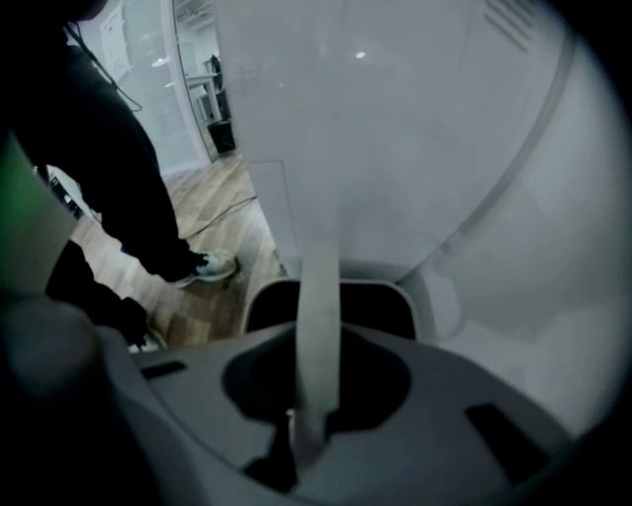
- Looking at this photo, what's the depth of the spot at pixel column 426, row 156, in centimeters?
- about 9.3 cm
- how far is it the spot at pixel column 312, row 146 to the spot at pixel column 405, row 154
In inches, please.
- about 2.9 in
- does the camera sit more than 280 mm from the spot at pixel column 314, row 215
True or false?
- false
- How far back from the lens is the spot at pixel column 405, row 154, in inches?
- about 3.8 in
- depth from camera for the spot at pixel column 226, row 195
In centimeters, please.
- about 68.5 cm
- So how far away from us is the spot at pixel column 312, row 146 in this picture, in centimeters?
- about 10.5 cm
